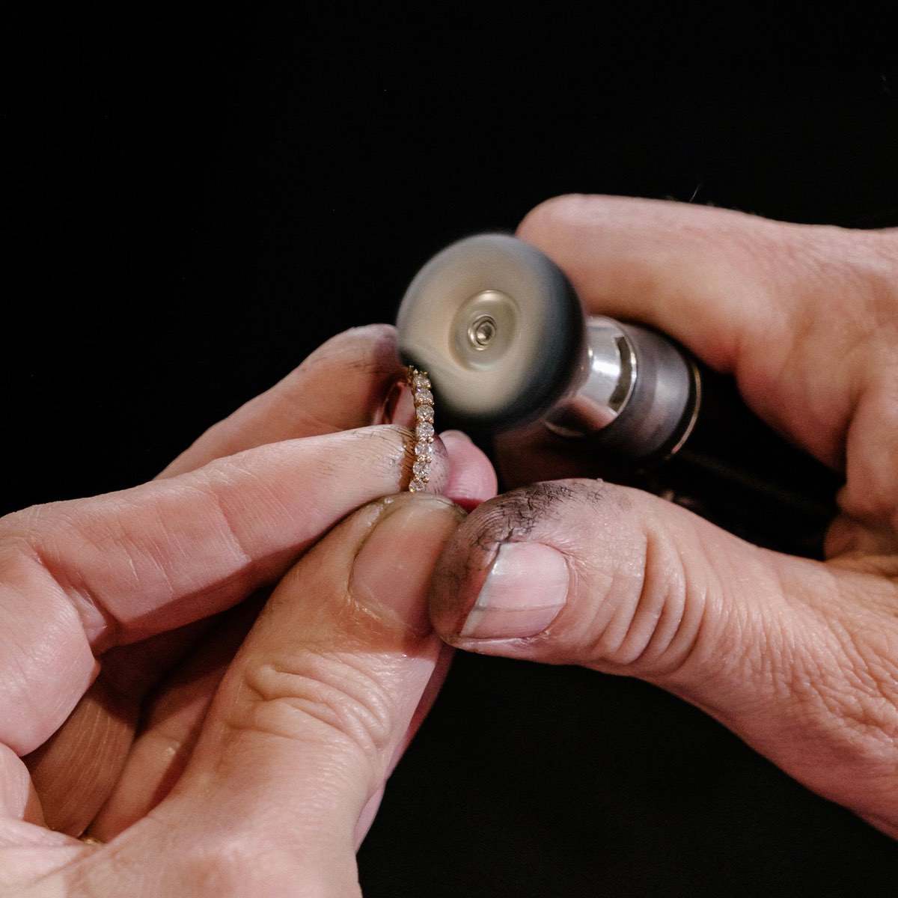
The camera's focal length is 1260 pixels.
Say the depth of the gold ring at (421, 428). Roughly is fine.
Around 6 inches
narrower than 0.4 inches, the dark buffing wheel at (493, 331)? True or false?
False
